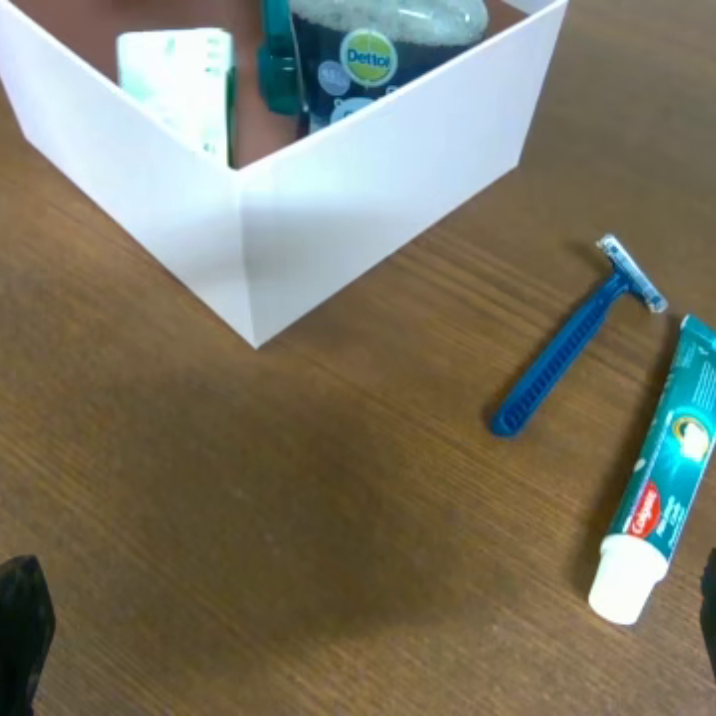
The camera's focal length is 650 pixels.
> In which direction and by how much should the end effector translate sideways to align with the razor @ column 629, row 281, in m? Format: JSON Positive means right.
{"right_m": 0.126}
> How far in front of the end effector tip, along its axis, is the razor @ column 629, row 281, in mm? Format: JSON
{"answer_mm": 221}
